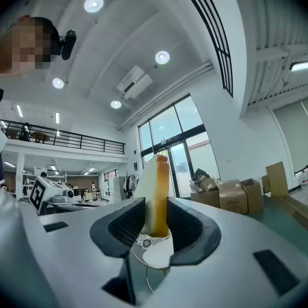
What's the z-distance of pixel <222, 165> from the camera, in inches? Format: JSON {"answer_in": 96.9}
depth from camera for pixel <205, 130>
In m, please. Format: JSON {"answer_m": 3.081}
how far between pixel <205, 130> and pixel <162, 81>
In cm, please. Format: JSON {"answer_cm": 343.0}
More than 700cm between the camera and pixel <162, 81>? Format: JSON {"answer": false}
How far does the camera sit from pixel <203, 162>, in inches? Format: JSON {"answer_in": 120.9}
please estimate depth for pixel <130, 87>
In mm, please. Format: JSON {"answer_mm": 3153}
